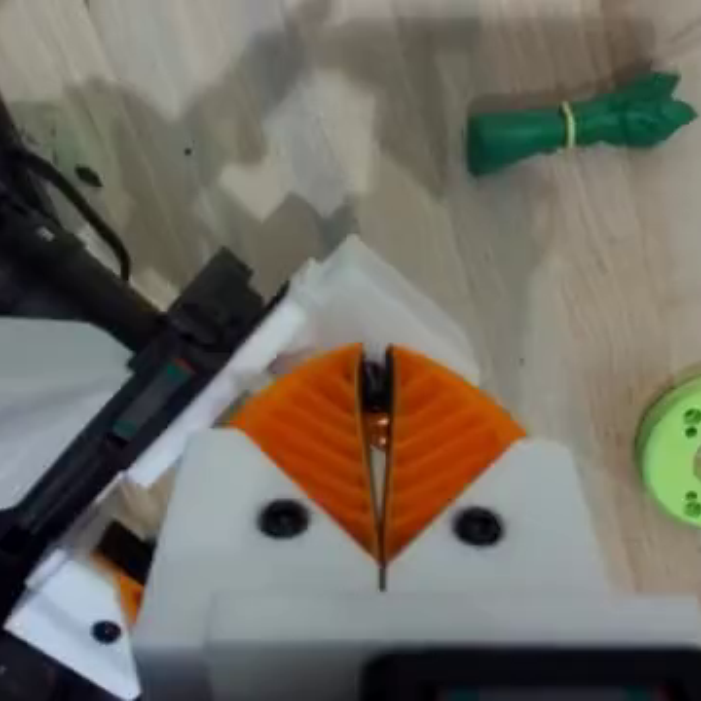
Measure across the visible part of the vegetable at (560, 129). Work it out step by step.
Physical span ≈ 9.6 cm
Edges: (465, 152), (682, 101)
Span in the image = √((682 - 465)² + (152 - 101)²) = 223 px
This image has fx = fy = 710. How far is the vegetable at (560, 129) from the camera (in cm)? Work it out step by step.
Distance = focal length × physical span / span in the image = 710 × 9.6 / 223 = 30.6 cm
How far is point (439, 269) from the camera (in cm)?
37.2
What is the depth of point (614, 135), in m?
0.327
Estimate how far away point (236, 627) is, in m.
0.099
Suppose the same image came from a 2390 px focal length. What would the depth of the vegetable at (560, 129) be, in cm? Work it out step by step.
Distance = focal length × physical span / span in the image = 2390 × 9.6 / 223 = 102.9 cm
